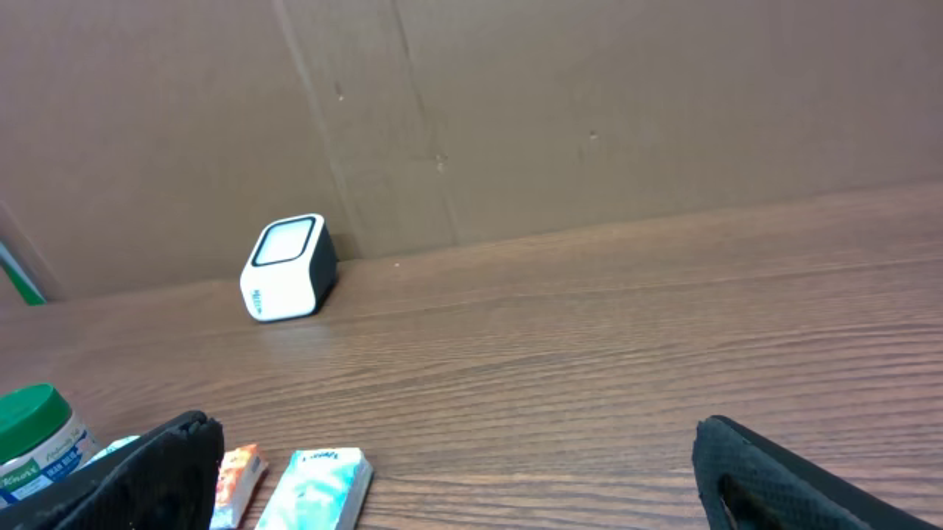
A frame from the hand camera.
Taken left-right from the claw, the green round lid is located 28.2 cm left.
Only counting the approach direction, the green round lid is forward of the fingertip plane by 16.7 cm.
